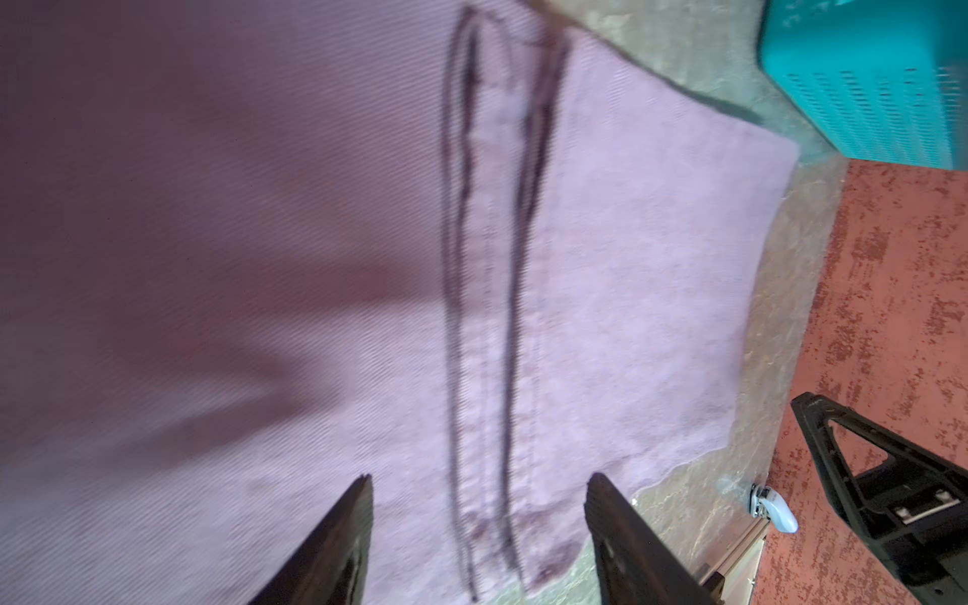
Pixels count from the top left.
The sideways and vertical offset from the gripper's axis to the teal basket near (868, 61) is 0.23 metres right and 0.12 metres up.
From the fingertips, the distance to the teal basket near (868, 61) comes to 0.31 metres.
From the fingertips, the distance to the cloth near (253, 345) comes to 0.08 metres.
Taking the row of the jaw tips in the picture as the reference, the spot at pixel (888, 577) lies below it.
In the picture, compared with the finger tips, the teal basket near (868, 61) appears higher.
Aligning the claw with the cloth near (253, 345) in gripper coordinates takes 0.07 metres left and 0.03 metres up.
